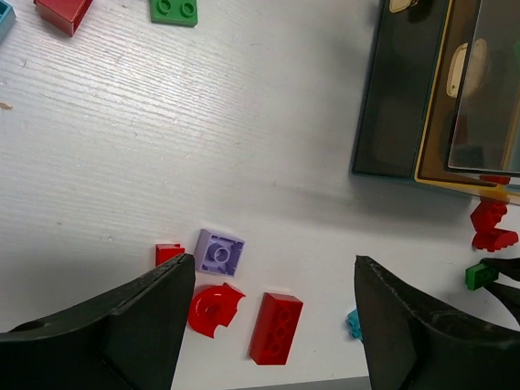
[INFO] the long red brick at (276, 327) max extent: 2.6in
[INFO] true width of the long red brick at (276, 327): 1.5in
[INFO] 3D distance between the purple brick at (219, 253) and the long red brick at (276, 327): 3.6in
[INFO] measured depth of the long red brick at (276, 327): 13.1in
